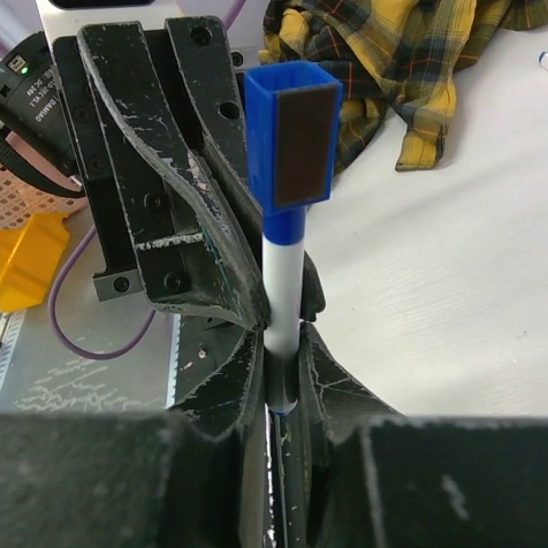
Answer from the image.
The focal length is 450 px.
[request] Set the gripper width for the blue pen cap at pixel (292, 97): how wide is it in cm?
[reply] 1.5 cm
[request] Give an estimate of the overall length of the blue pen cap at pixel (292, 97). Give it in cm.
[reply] 2.4 cm
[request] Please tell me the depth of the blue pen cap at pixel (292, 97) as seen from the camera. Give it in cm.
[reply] 6.7 cm
